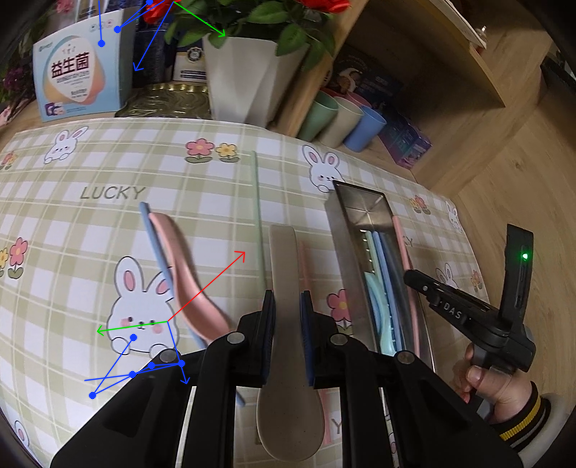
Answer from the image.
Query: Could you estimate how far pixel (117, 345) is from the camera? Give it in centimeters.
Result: 13.3 centimeters
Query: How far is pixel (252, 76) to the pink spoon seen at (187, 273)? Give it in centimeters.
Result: 28.1 centimeters
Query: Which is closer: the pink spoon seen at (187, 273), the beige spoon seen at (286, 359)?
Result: the beige spoon
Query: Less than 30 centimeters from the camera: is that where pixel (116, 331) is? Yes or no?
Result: yes
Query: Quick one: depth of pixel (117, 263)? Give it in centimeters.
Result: 16.8 centimeters
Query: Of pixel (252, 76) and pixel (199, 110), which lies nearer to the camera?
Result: pixel (252, 76)
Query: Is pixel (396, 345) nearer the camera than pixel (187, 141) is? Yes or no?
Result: yes
